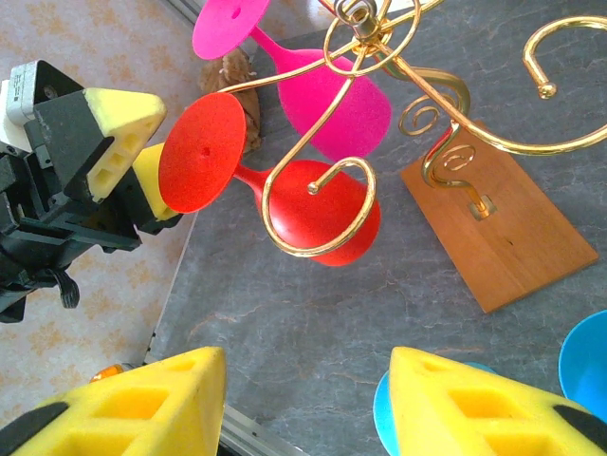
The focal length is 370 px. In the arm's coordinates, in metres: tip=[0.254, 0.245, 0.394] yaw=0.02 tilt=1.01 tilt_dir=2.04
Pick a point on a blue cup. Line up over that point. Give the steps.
Blue cup: at (582, 360)
Where the gripper would land: (518, 382)
Error right in the image ~ 0.058 m
Error up in the image ~ 0.013 m
Image right, in the arm's axes = (cos(yaw), sin(yaw)) = (cos(0.02), sin(0.02)) = (1.000, 0.020)
Image up, in the arm's axes = (-sin(yaw), cos(yaw)) = (-0.020, 1.000)
Move = error right * image right + error up * image up = 0.058 * (1.000, 0.020) + 0.013 * (-0.020, 1.000) = (0.058, 0.014) m
New position = tip + move = (0.254, 0.245) + (0.058, 0.014) = (0.312, 0.259) m
Length of the move = sqrt(0.058**2 + 0.014**2) = 0.060 m
Lined up already (within 0.02 m)? 0.060 >= 0.02, so no
